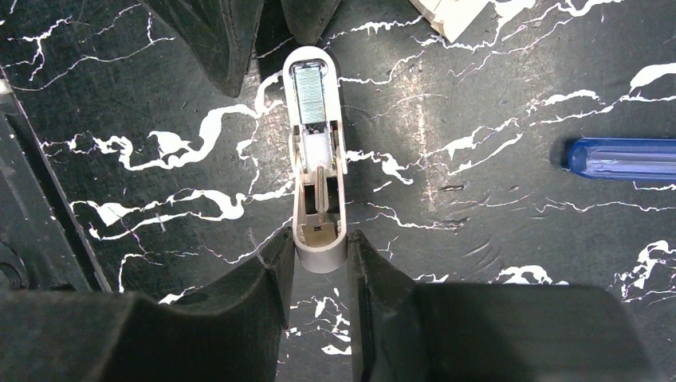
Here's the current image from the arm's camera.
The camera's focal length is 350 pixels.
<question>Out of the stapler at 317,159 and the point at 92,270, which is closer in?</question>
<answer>the stapler at 317,159</answer>
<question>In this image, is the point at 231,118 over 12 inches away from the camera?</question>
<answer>no</answer>
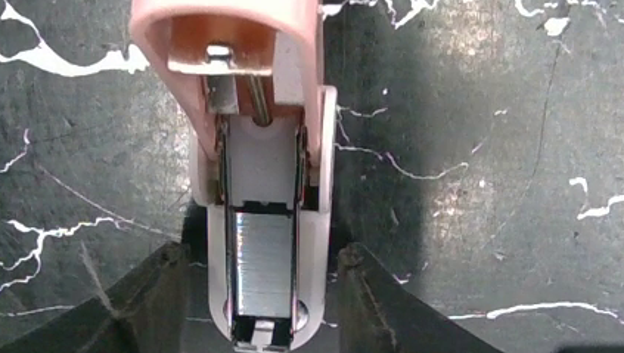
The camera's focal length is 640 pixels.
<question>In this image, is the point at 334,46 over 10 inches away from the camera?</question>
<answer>no</answer>
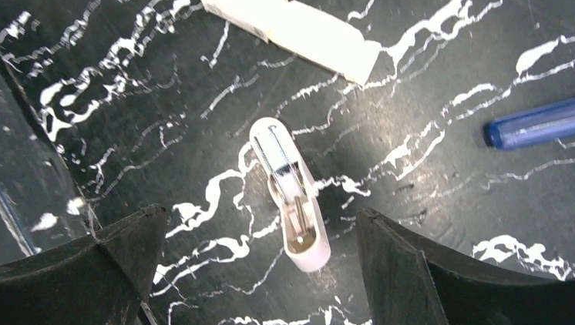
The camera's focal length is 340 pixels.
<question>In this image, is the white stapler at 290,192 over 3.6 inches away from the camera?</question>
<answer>yes</answer>
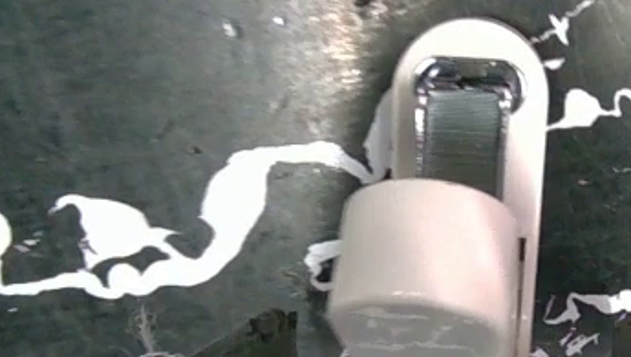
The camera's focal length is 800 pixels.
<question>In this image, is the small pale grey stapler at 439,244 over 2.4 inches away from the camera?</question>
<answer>yes</answer>
